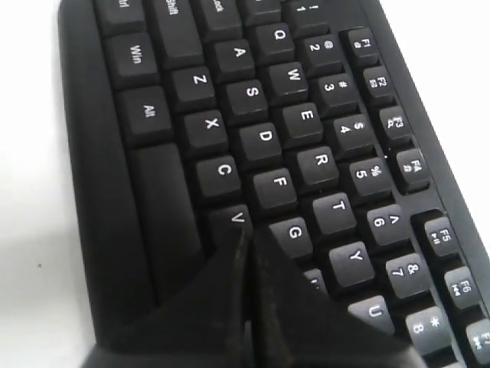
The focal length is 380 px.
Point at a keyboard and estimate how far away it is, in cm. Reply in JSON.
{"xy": [271, 116], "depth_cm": 15.0}
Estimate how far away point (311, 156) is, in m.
0.14
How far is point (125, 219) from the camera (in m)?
0.13
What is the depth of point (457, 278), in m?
0.14
